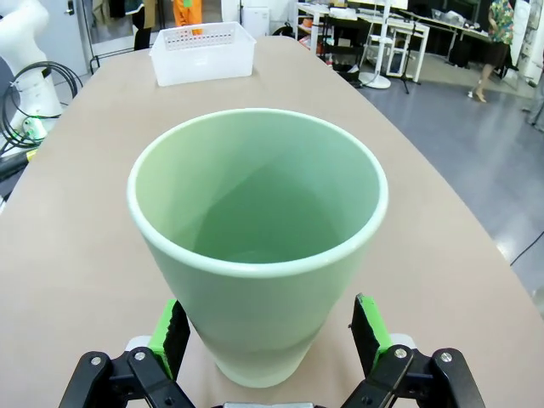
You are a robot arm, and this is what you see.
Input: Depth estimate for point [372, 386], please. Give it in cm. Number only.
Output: 8.5
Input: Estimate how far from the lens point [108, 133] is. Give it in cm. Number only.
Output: 43.1
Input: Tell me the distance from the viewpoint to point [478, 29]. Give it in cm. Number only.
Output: 369.2
